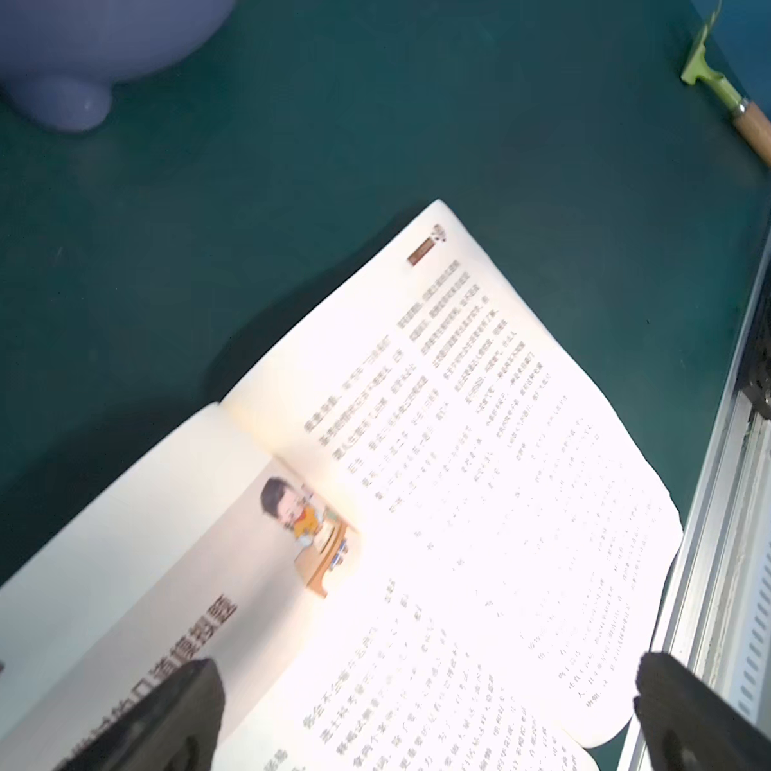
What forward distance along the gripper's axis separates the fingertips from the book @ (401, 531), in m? 0.090 meters
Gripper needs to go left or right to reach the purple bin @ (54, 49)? left
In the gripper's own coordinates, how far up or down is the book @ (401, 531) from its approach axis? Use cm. down: 5.4 centimeters
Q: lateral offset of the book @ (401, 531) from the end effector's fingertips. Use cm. left: 1.4 centimeters
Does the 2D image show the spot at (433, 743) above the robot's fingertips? no
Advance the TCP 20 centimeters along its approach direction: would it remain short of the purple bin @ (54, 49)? no
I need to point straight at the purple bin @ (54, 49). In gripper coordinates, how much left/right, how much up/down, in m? left: 0.121 meters, up: 0.119 meters
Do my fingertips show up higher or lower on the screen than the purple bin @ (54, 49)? lower
